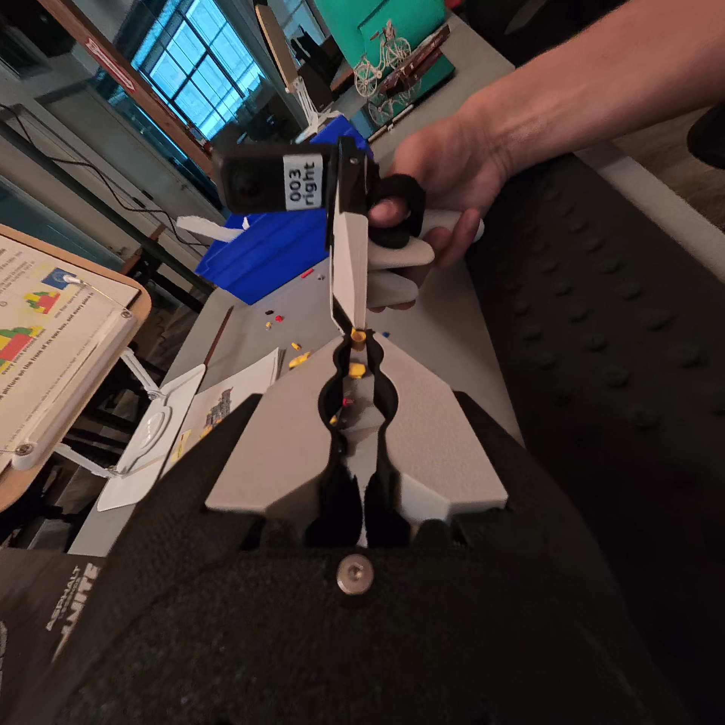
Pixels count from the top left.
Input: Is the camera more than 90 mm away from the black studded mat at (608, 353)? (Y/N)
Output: Y
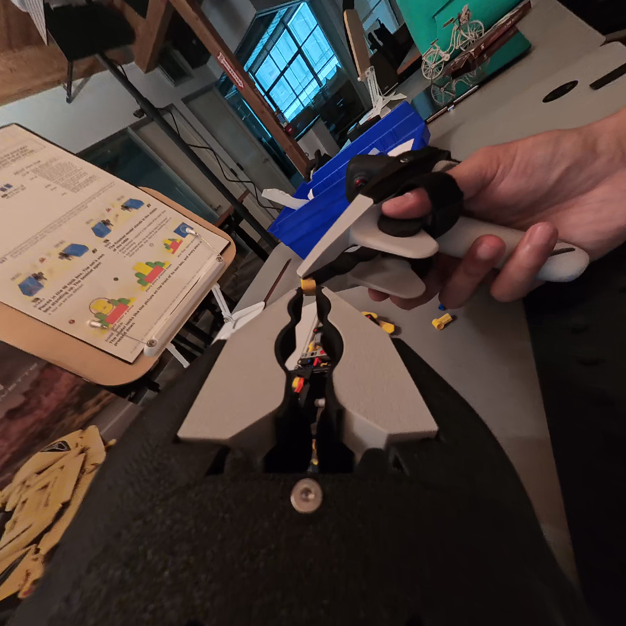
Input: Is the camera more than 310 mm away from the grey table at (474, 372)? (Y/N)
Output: N
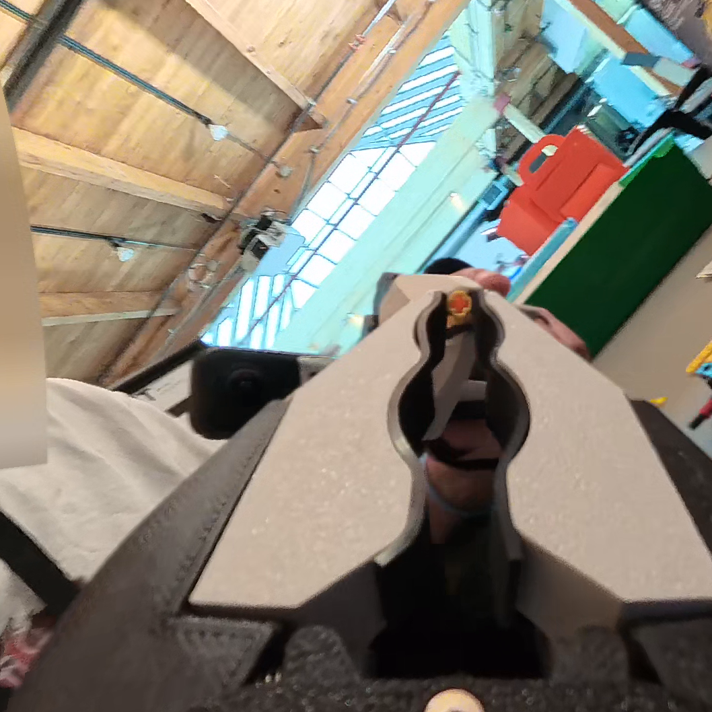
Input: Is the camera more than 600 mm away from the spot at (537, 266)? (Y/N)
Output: Y
